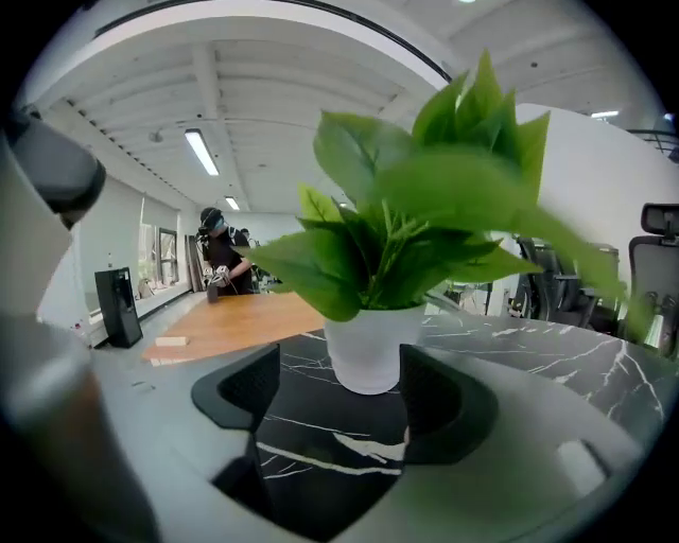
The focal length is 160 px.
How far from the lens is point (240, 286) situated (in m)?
1.473

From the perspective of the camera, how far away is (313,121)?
5.385ft

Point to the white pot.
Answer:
(366,350)

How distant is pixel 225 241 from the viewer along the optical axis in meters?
1.292

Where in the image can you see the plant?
[424,212]

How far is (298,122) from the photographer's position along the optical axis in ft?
5.377

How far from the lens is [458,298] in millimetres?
1098
